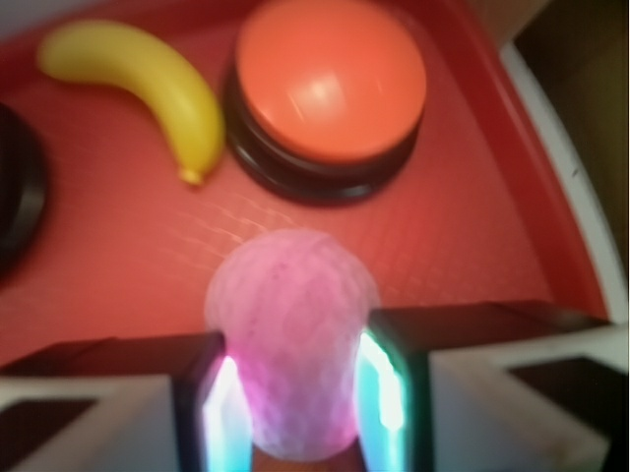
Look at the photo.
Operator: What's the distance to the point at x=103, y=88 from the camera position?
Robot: Its depth is about 14.3 centimetres.
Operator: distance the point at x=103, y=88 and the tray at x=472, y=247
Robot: 18.6 centimetres
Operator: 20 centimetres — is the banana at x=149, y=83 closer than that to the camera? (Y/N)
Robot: Y
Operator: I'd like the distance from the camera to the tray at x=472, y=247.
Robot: Roughly 14.8 centimetres from the viewpoint.
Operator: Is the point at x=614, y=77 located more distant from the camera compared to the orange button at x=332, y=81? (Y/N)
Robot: Y
